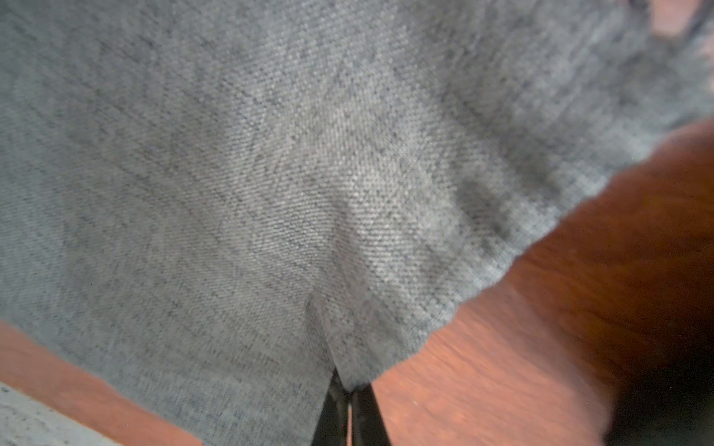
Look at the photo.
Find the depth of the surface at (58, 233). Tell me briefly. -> Measured from the camera, the surface at (58, 233) is 9.4 cm away.
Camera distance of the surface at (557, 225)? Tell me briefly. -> Along the camera's viewing axis, the surface at (557, 225) is 7.2 cm out.
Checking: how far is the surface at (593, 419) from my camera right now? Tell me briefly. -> In camera coordinates, the surface at (593, 419) has a depth of 9.7 cm.
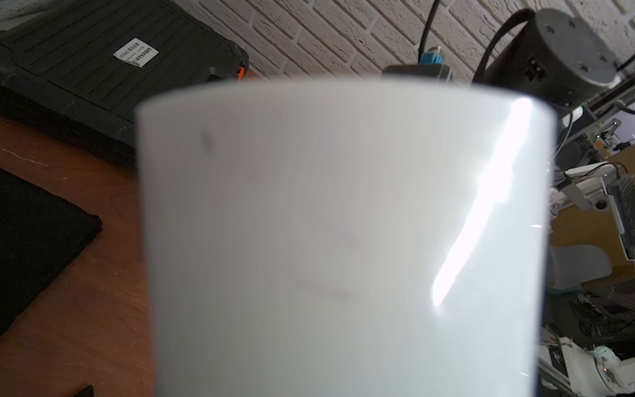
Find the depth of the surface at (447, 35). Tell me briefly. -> Measured from the camera, the surface at (447, 35) is 59.8 cm away.
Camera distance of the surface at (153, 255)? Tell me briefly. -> Along the camera's viewing axis, the surface at (153, 255) is 7.4 cm out.
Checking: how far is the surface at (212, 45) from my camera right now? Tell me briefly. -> In camera coordinates, the surface at (212, 45) has a depth of 60.4 cm.
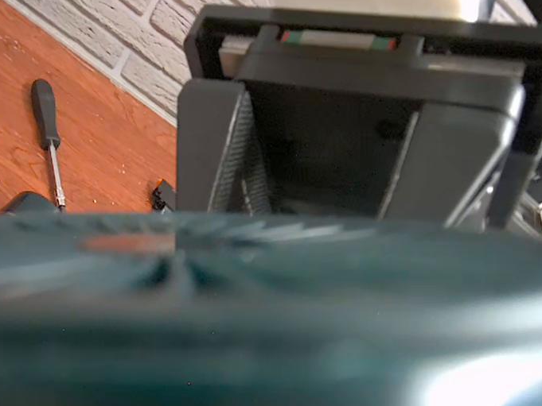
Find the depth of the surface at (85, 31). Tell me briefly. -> Measured from the camera, the surface at (85, 31) is 76.3 cm away.
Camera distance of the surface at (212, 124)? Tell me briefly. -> Along the camera's viewing axis, the surface at (212, 124) is 15.2 cm out.
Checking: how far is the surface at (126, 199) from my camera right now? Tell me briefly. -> In camera coordinates, the surface at (126, 199) has a depth of 63.5 cm.
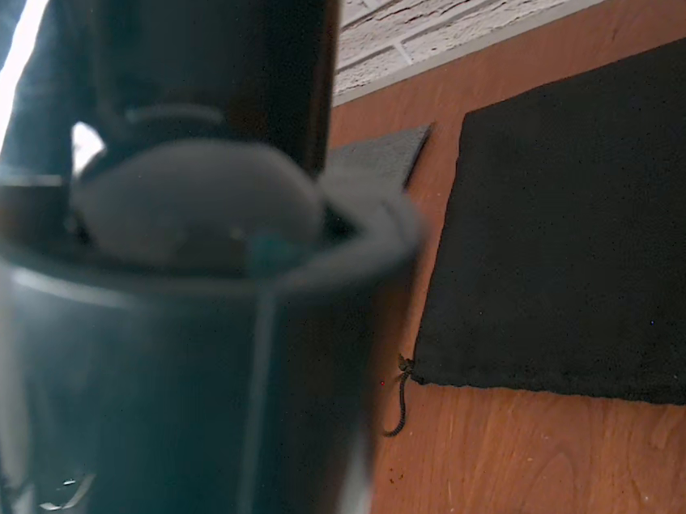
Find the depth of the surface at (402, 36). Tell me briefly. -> Measured from the camera, the surface at (402, 36) is 63.4 cm away.
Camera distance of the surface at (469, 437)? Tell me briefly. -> Along the camera's viewing axis, the surface at (469, 437) is 40.6 cm out.
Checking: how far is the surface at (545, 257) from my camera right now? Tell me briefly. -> In camera coordinates, the surface at (545, 257) has a depth of 42.6 cm.
